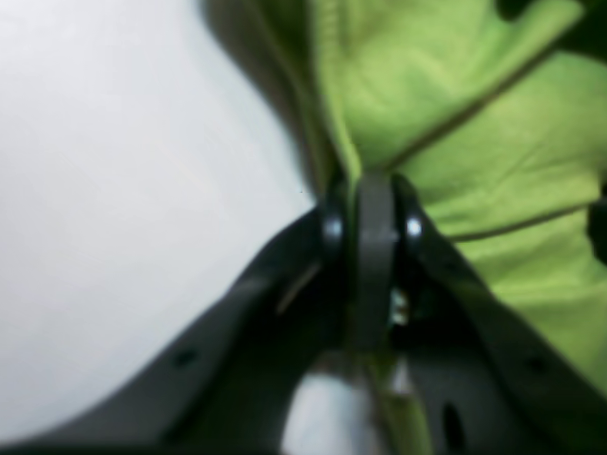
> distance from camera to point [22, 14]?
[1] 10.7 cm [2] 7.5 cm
[1]
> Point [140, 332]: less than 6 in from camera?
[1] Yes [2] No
[1]
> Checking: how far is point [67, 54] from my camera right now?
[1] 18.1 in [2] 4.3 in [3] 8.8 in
[2]
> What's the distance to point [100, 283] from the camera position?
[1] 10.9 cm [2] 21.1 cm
[1]
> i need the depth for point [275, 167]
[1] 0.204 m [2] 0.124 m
[2]
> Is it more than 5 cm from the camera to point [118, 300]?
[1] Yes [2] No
[1]
